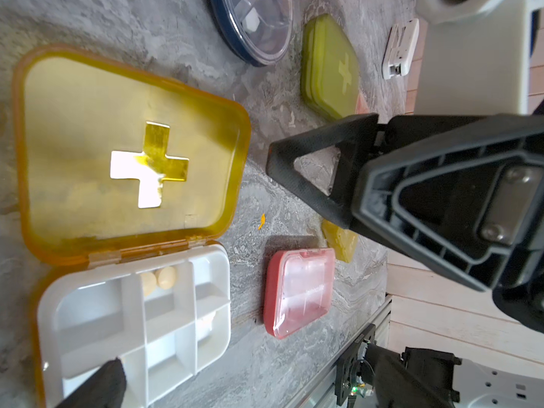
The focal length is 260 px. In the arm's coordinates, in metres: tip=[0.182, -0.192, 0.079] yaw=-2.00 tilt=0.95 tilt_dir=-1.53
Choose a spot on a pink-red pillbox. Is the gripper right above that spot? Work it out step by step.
Pink-red pillbox: at (299, 290)
Where the gripper would land: (167, 325)
Offset right in the image ≈ 0.120 m
Offset up in the image ≈ -0.014 m, ignoring height (the point only appears above the landing spot because of the viewpoint)
Image right, in the arm's axes = (cos(yaw), sin(yaw)) = (cos(-2.00), sin(-2.00)) = (-0.416, -0.909)
Image up, in the arm's axes = (-sin(yaw), cos(yaw)) = (0.909, -0.416)
Move = offset right · image right + offset up · image up = 0.120 · (-0.416, -0.909) + (-0.014) · (0.909, -0.416) = (-0.063, -0.103) m
New position = tip + move = (0.182, -0.192) + (-0.063, -0.103) = (0.119, -0.295) m
Length of the move = √((-0.063)² + (-0.103)²) = 0.121 m
Lined up (within 0.02 m)? 0.121 ≥ 0.02, so no
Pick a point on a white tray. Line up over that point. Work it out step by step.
White tray: at (134, 318)
Where the gripper would land: (167, 325)
Offset right in the image ≈ -0.015 m
Offset up in the image ≈ 0.008 m
Image right, in the arm's axes = (cos(yaw), sin(yaw)) = (cos(-2.00), sin(-2.00)) = (-0.416, -0.909)
Image up, in the arm's axes = (-sin(yaw), cos(yaw)) = (0.909, -0.416)
Move = offset right · image right + offset up · image up = -0.015 · (-0.416, -0.909) + 0.008 · (0.909, -0.416) = (0.014, 0.010) m
New position = tip + move = (0.182, -0.192) + (0.014, 0.010) = (0.196, -0.182) m
Length of the move = √(0.014² + 0.010²) = 0.017 m
Lined up before the move (within 0.02 m)? 0.017 < 0.02, so yes
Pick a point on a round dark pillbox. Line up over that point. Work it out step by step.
Round dark pillbox: at (254, 20)
Where the gripper would land: (167, 325)
Offset right in the image ≈ 0.060 m
Offset up in the image ≈ 0.157 m
Image right, in the arm's axes = (cos(yaw), sin(yaw)) = (cos(-2.00), sin(-2.00)) = (-0.416, -0.909)
Image up, in the arm's axes = (-sin(yaw), cos(yaw)) = (0.909, -0.416)
Move = offset right · image right + offset up · image up = 0.060 · (-0.416, -0.909) + 0.157 · (0.909, -0.416) = (0.118, -0.120) m
New position = tip + move = (0.182, -0.192) + (0.118, -0.120) = (0.300, -0.312) m
Length of the move = √(0.118² + (-0.120)²) = 0.168 m
Lined up before the move (within 0.02 m)? 0.168 ≥ 0.02, so no
